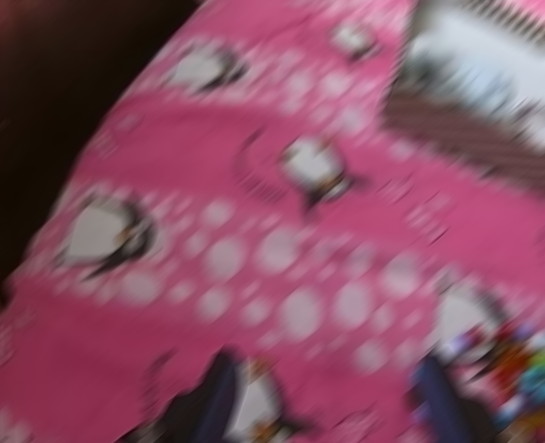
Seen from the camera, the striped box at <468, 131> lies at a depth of 21.3 cm.
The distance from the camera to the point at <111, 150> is 21.8 cm.
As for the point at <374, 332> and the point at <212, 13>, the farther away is the point at <212, 13>.
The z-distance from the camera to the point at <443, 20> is 32.9 cm.
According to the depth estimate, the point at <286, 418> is 15.0 cm from the camera.
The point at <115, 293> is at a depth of 17.0 cm.
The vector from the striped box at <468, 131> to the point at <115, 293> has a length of 21.4 cm.
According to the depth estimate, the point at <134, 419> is 14.4 cm from the camera.
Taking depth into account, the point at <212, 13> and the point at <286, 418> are 29.2 cm apart.
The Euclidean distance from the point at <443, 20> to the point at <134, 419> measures 40.7 cm.
